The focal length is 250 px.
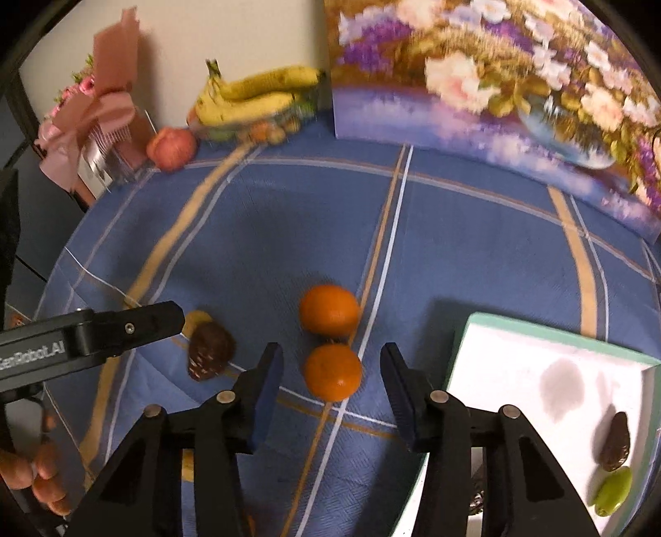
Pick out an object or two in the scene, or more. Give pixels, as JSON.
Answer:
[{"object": "dark fruit", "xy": [616, 442]}, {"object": "green fruit", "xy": [612, 492]}]

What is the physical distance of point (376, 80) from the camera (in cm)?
21.8

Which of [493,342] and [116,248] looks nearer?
[493,342]

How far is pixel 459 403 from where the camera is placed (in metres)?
0.069

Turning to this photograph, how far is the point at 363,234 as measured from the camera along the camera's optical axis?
0.209 meters

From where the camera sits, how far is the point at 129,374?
0.573 feet

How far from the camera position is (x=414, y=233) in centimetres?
20.2

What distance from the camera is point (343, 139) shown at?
292 millimetres

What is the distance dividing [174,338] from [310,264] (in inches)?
5.34

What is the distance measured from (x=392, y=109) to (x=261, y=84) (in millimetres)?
181

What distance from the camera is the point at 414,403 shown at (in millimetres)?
75

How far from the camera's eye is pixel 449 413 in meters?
0.066

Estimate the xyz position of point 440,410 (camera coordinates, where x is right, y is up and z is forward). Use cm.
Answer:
(3.6, -4.1, 6.9)

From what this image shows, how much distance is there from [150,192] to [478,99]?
1.571 ft

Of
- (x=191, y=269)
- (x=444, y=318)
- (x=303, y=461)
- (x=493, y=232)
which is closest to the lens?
(x=303, y=461)

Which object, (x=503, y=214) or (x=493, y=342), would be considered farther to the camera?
(x=503, y=214)

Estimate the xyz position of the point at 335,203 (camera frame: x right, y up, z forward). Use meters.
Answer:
(0.005, 0.076, 0.231)

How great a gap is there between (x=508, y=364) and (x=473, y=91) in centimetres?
27.6
